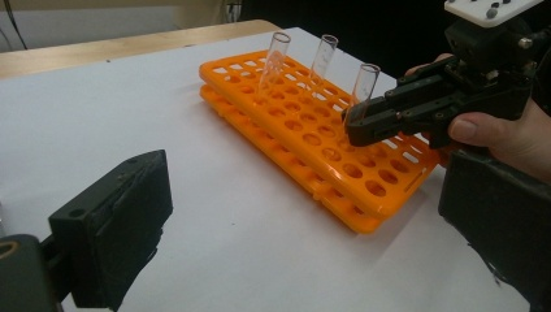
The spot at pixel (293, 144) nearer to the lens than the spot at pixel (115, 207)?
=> No.
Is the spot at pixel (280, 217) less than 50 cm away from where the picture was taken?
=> Yes.
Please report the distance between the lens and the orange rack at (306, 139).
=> Roughly 25.6 cm.
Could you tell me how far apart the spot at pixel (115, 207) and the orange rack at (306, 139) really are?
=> Roughly 20.5 cm.
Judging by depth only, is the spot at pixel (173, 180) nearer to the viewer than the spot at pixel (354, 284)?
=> No.
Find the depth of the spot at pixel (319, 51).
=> Roughly 25.4 cm.
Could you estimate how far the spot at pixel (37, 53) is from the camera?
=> Roughly 37.6 cm.
